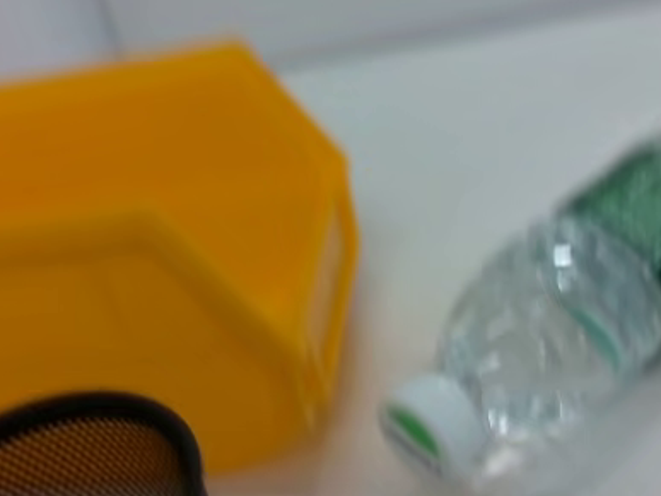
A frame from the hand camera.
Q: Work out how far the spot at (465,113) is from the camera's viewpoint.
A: 0.507 m
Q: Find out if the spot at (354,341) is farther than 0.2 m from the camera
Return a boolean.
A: true
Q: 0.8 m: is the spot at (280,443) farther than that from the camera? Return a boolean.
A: false
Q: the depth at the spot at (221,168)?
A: 0.435 m
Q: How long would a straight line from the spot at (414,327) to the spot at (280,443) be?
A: 0.068 m
